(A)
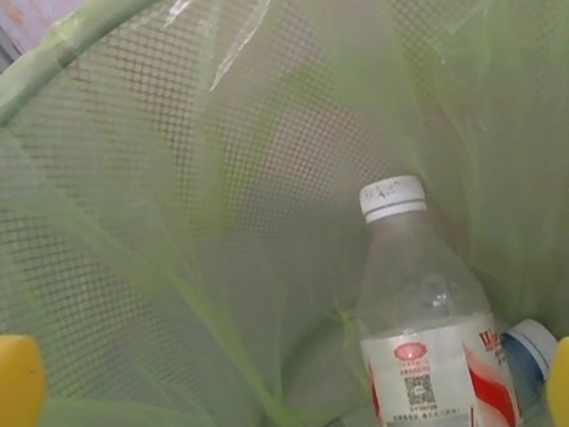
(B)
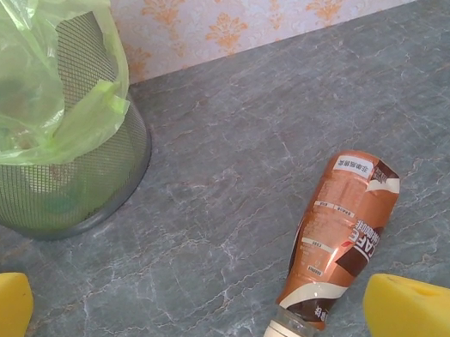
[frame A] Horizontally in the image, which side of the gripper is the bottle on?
right
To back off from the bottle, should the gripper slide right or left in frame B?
left
